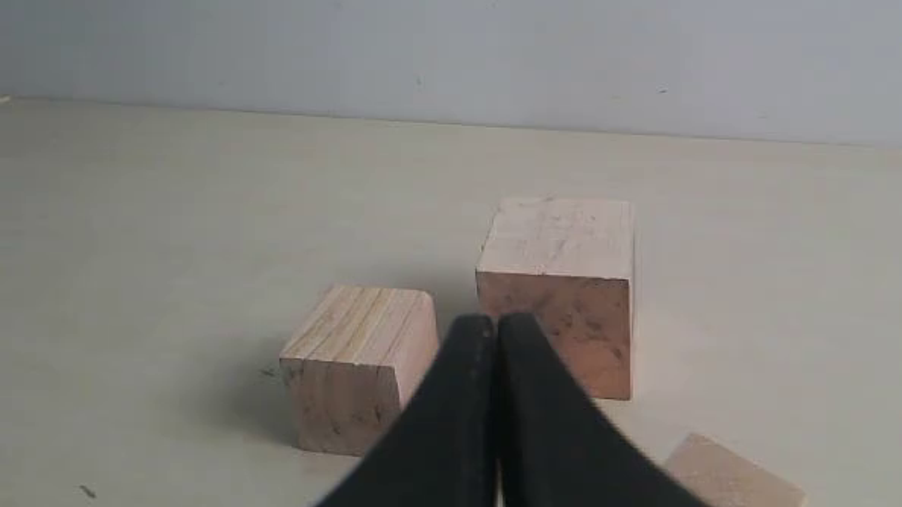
Q: After rotating the picture half a turn, is the smallest cube at column 734, row 486 on the left or right of the largest cube at column 558, row 290?
A: left
Q: If this photo were mirrored left-to-right, would the largest cube at column 558, row 290 then appear to the right of the smallest cube at column 734, row 486?
A: yes
